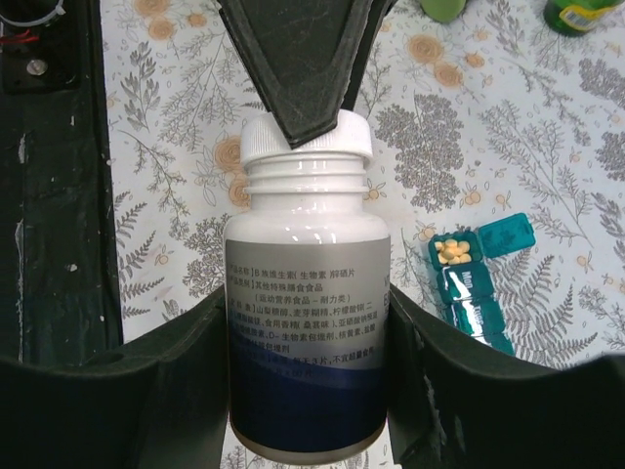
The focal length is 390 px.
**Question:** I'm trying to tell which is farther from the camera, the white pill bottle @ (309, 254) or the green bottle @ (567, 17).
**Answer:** The green bottle.

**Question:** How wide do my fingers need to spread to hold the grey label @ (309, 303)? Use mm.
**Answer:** 30 mm.

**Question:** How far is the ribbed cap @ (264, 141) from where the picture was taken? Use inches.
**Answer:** 3.9 in.

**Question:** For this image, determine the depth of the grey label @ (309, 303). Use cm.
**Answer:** 9.5 cm.

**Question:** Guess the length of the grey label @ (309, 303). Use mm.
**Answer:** 45 mm.

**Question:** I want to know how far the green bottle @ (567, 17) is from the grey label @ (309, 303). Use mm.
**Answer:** 488 mm.

